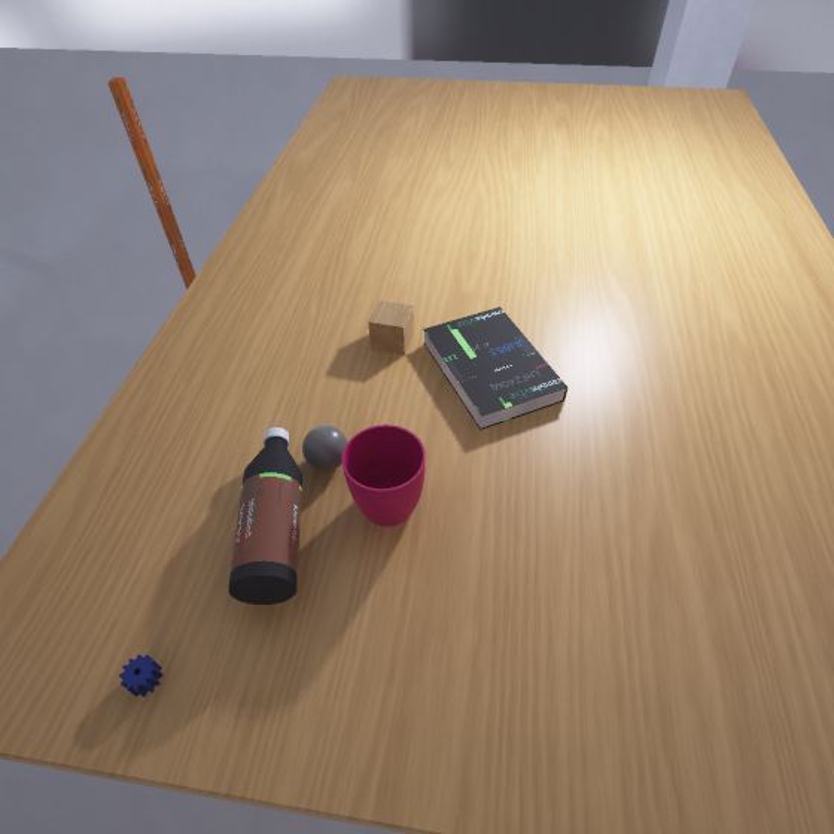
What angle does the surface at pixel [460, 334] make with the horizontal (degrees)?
About 0°.
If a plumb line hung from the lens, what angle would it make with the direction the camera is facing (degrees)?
About 42°.
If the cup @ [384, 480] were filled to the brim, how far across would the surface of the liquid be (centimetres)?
About 8.4 cm.
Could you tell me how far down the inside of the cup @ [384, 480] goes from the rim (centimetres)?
About 8.9 cm.
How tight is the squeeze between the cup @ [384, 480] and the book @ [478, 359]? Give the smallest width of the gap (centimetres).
About 12.2 cm.
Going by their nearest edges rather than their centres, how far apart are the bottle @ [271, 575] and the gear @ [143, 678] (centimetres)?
About 8.8 cm.
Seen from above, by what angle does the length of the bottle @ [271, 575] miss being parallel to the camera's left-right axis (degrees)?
About 85°.
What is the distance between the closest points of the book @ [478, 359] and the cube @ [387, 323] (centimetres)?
About 2.0 cm.
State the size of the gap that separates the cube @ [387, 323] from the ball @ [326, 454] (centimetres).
About 18.7 cm.
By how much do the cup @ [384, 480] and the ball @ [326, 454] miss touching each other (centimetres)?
About 3.2 cm.
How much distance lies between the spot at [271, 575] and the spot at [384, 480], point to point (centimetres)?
About 19.1 cm.
